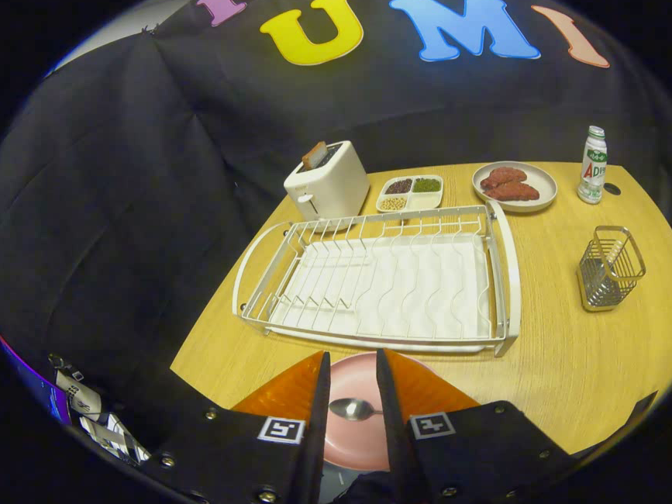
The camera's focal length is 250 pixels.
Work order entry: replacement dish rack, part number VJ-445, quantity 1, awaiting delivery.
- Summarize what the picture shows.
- A gripper with orange-tipped fingers hovers over a pink plate holding a spoon, on a wooden table with a white dish rack, a toaster, food dishes, a bottle and a wire basket.
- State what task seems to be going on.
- Picking up or placing a spoon
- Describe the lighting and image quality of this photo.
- The scene is brightly lit and fairly clear, with strong fisheye distortion and dark edges.
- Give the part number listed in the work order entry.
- VJ-445
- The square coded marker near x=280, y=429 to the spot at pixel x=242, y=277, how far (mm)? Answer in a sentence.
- The real-world distance between the square coded marker near x=280, y=429 and the spot at pixel x=242, y=277 is approximately 574 mm.
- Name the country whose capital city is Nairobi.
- Nairobi is the capital of Kenya.
